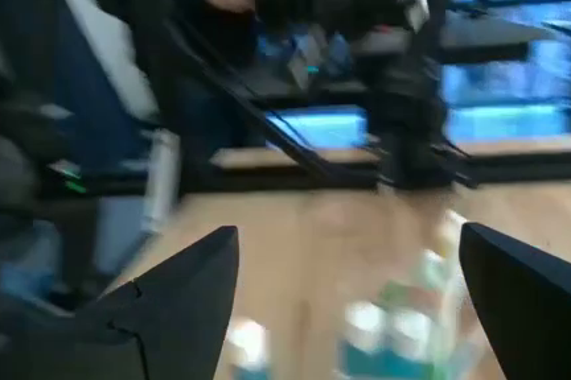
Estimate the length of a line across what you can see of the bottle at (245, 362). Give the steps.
Real span ≈ 2.3 cm
Endpoints: (233, 364), (268, 359)
Span in pixels = √((268 − 233)² + (364 − 359)²) = 35 px
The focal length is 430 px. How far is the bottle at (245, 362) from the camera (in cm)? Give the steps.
Distance from the camera = focal length × real span / span in pixels = 430 × 2.3 / 35 = 28.3 cm
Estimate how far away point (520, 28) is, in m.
1.047
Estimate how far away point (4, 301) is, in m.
1.255
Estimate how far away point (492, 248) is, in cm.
9.0
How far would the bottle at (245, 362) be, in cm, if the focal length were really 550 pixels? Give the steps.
Distance from the camera = focal length × real span / span in pixels = 550 × 2.3 / 35 = 36.1 cm
